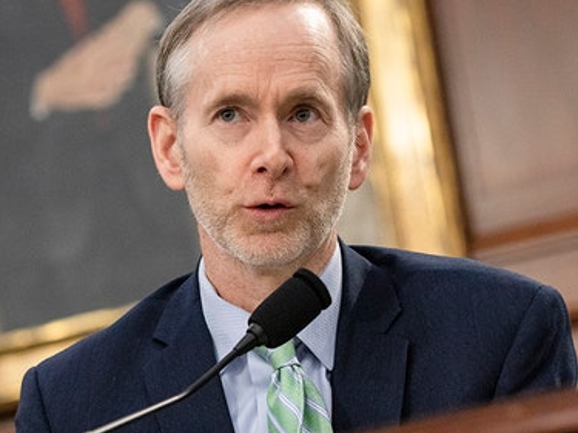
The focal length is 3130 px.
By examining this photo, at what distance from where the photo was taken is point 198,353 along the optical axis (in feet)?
17.8

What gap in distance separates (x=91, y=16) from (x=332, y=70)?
3.92 m

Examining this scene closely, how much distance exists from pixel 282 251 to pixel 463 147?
3.55 meters

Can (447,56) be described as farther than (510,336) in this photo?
Yes

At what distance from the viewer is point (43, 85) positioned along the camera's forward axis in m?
9.34

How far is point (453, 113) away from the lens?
876 centimetres

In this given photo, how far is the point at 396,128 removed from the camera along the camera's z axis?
8.68 metres

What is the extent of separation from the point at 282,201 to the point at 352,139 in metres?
0.36

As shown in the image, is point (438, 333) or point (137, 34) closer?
point (438, 333)

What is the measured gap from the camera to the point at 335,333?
17.6 ft

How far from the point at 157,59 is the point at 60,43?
3615 millimetres

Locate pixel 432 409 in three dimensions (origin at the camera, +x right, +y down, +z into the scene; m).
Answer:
(0.23, 0.31, 5.06)

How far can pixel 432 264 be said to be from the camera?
5.59m

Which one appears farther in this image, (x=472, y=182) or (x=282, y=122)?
(x=472, y=182)

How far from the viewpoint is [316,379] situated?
17.2ft

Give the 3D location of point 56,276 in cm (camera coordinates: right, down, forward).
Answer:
(-69, 18, 924)

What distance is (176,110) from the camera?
562 cm

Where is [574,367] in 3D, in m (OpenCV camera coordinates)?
(0.48, 0.25, 5.26)

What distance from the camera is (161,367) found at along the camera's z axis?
5.46m

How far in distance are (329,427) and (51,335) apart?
4.24 meters

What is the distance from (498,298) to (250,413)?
46cm
